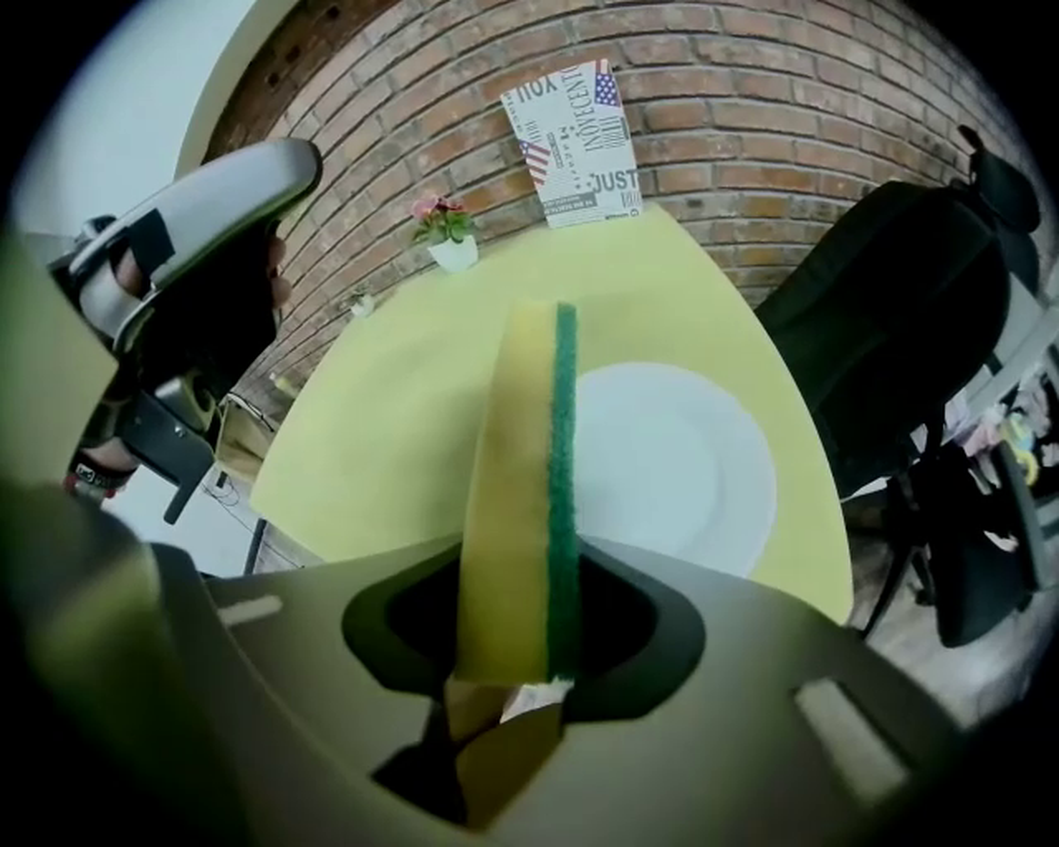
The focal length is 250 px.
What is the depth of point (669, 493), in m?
0.12
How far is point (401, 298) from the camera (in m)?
0.50
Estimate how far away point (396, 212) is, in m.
0.42
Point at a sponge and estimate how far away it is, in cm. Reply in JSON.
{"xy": [520, 598], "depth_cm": 6.9}
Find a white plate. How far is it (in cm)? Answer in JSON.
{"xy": [674, 475], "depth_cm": 12.7}
